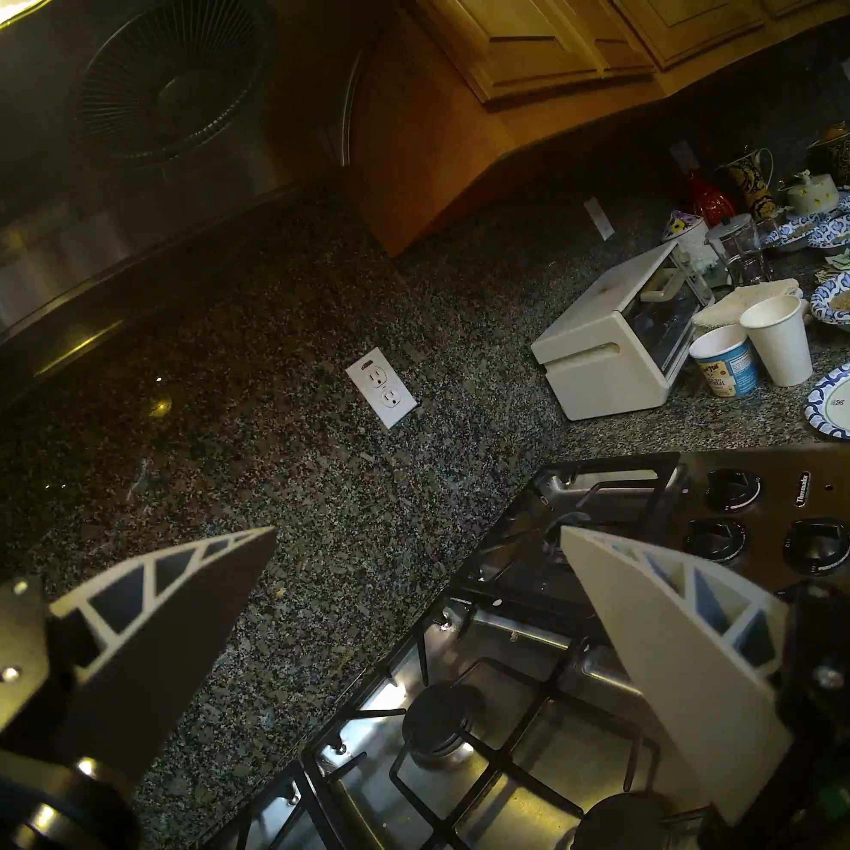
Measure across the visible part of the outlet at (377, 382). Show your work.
Real size ~ 11.2 cm
Edges: (360, 358), (403, 417)
Size in the image = sqrt((403 - 360)**2 + (417 - 358)**2) = 73 px
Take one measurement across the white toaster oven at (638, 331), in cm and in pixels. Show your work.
Real size ~ 38.1 cm
Edges: (562, 408), (696, 274)
Size in the image = sqrt((696 - 562)**2 + (408 - 274)**2) = 190 px
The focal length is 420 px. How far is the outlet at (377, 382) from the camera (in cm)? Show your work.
Depth = focal length * real size / size in the image = 420 * 11.2 / 73 = 64.4 cm
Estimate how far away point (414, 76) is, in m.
0.46
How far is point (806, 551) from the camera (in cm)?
30.2
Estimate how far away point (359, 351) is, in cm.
63.7
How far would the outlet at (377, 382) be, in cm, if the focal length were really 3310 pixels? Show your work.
Depth = focal length * real size / size in the image = 3310 * 11.2 / 73 = 507.8 cm
